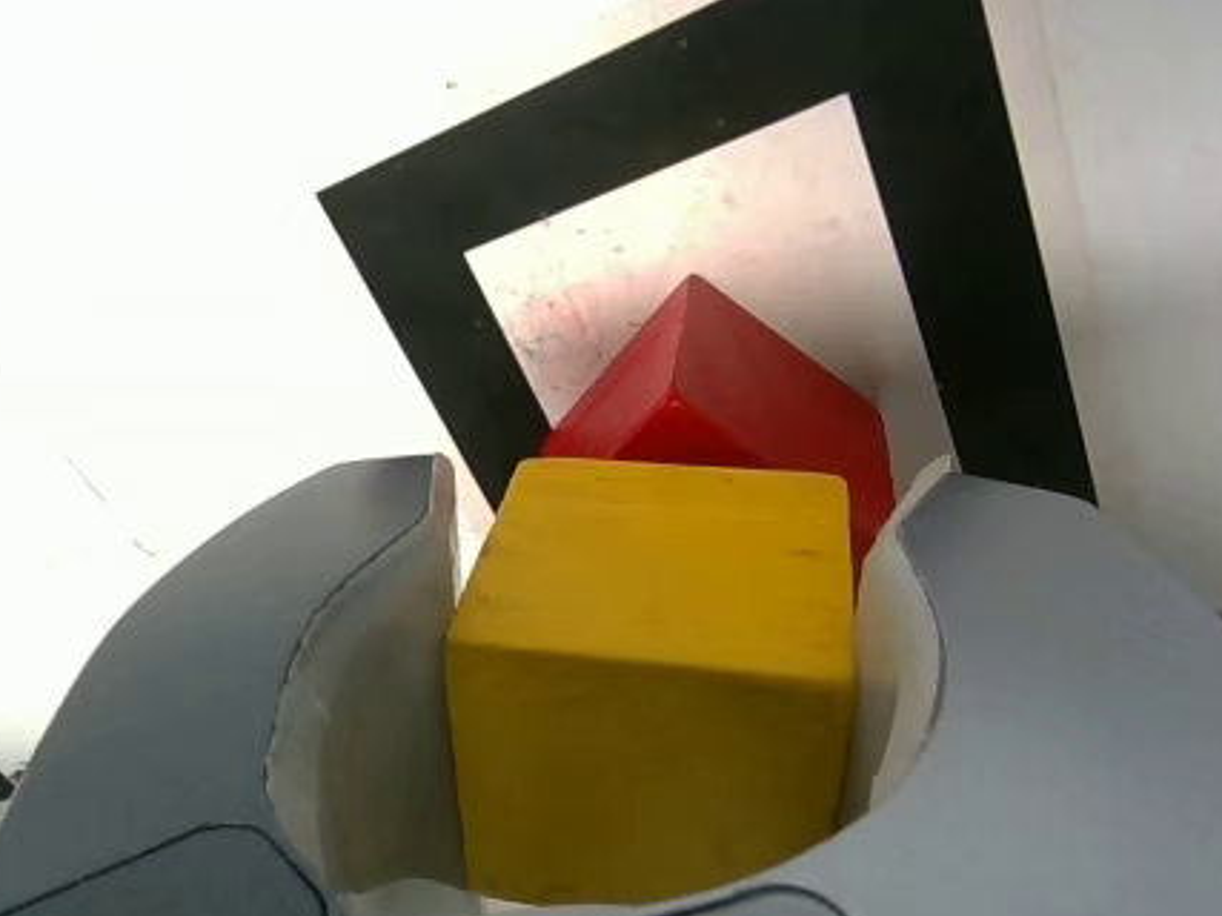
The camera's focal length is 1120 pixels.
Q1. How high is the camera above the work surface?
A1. The camera is at 16.8 cm.

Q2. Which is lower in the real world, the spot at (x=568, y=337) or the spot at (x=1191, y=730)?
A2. The spot at (x=568, y=337) is lower.

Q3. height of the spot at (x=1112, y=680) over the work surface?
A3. It's 10.8 cm up.

